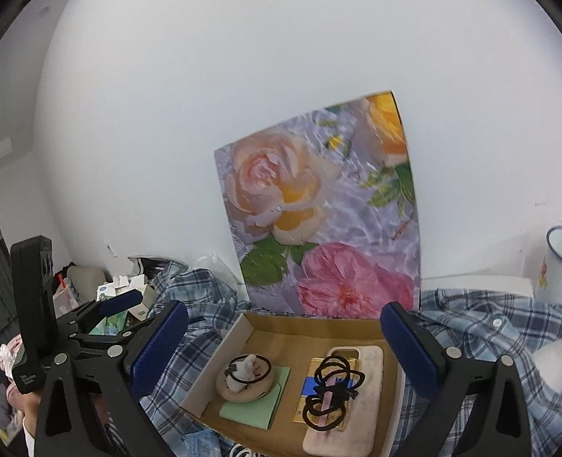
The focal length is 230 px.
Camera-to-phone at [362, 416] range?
16.1 centimeters, roughly.

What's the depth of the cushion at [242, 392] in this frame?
It's about 21.8 centimeters away.

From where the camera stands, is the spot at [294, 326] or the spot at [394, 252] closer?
The spot at [394, 252], it seems.

